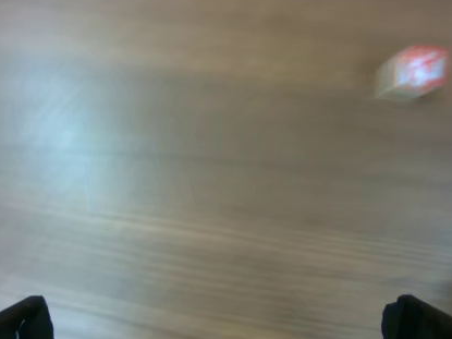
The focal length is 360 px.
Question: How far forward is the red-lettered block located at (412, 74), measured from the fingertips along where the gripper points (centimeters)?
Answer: 23.4

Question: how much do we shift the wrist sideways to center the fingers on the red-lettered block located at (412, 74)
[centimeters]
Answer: right 15.7

